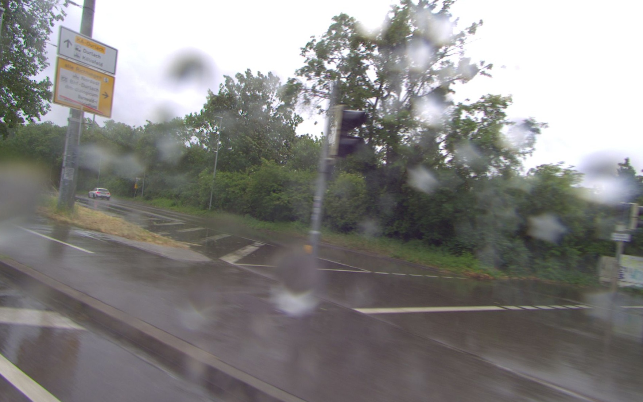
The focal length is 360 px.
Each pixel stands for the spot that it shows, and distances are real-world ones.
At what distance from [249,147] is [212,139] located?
16894mm

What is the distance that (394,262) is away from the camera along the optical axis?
15803mm

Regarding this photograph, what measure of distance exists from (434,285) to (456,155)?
5.81m

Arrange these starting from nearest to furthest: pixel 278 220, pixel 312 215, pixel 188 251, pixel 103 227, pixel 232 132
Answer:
pixel 188 251 → pixel 103 227 → pixel 312 215 → pixel 278 220 → pixel 232 132

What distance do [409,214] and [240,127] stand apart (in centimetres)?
2365

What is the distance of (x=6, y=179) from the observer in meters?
31.0

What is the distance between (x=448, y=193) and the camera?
52.0 feet

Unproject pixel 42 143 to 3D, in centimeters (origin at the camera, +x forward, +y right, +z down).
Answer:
(1303, -1001, -199)

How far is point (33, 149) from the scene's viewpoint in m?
12.3

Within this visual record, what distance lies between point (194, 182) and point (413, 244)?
31.2 meters

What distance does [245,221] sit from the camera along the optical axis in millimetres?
25997

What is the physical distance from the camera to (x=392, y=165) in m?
17.1

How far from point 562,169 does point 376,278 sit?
1003 centimetres

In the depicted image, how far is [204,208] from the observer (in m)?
34.1

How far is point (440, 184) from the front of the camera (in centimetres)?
1602

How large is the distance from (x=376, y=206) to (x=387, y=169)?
2.36 m

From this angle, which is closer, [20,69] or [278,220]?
[20,69]

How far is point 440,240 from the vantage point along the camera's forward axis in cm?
1826

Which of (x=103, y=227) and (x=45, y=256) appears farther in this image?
(x=103, y=227)

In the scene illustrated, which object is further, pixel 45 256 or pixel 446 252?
pixel 446 252

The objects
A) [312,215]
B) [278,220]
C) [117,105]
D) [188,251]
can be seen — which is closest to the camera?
[188,251]

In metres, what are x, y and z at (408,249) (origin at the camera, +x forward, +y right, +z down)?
(15.65, 3.79, 2.04)

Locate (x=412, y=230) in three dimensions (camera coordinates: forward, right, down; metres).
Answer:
(18.79, 4.77, 1.50)
